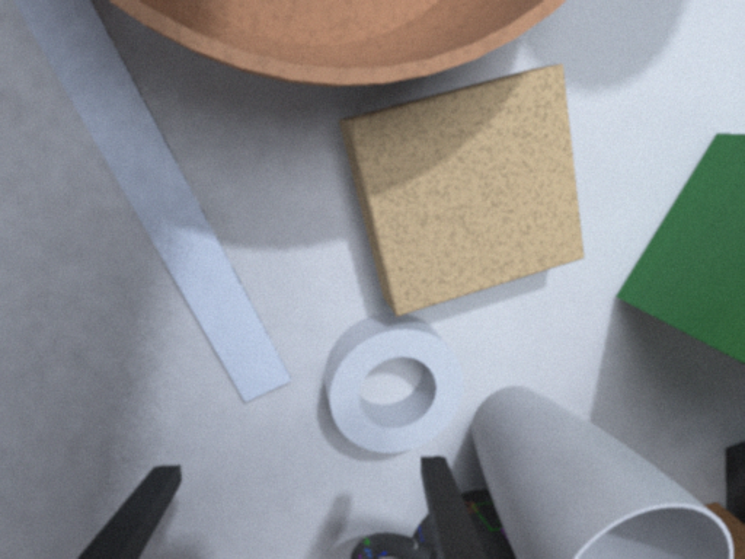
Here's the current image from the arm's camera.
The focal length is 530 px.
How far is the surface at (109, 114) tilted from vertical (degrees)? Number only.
90
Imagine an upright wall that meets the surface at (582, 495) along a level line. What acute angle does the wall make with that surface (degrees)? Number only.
3
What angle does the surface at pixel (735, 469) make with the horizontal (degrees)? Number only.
90
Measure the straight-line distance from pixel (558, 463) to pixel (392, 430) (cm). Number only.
6.6
